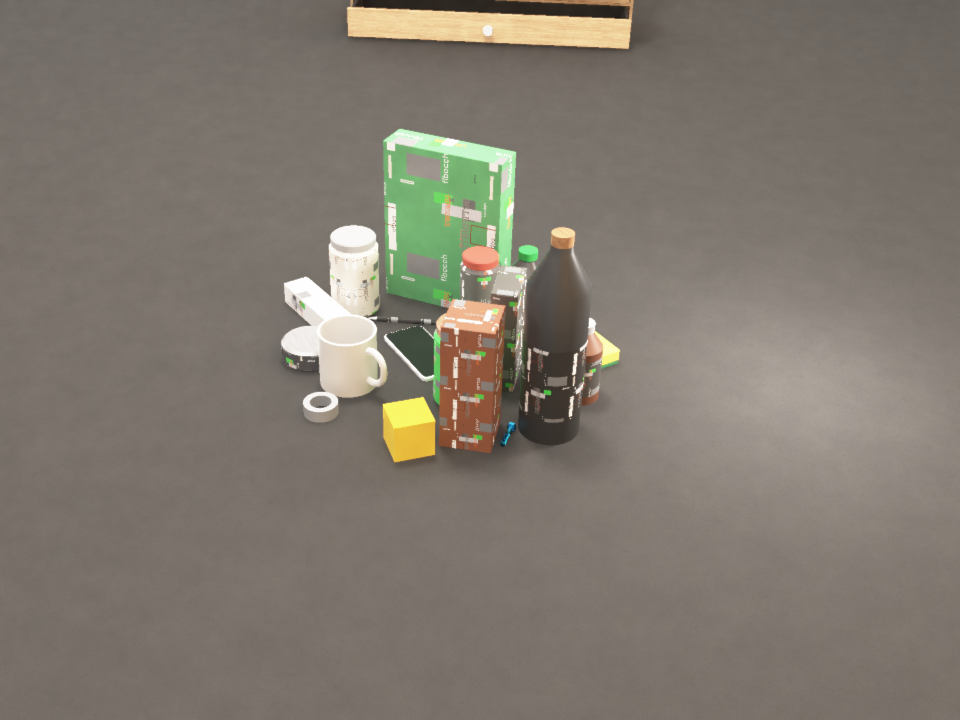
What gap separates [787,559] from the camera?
1.394 metres

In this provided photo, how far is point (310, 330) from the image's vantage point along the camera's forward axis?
1745 mm

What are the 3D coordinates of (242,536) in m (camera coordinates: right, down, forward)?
(-0.297, 0.221, 1.401)

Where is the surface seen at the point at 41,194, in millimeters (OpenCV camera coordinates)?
(-863, -326, 2203)

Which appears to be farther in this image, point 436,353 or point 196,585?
point 436,353

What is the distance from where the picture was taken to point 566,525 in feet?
4.709

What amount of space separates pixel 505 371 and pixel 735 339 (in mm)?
416

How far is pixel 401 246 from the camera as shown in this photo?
185.6 centimetres

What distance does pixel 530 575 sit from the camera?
135.8 centimetres

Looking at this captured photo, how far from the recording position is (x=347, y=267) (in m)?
1.785

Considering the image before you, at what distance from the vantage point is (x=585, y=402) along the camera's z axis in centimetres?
165.5

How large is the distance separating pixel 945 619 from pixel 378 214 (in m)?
1.276

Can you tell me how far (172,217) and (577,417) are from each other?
0.981 metres

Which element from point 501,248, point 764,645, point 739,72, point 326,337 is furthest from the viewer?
point 739,72

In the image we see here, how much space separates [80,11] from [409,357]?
206.1 cm

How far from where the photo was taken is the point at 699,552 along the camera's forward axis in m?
1.400

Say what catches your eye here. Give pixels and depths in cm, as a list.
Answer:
- bottle (554,344): 148.2 cm
- phone (414,350): 175.5 cm
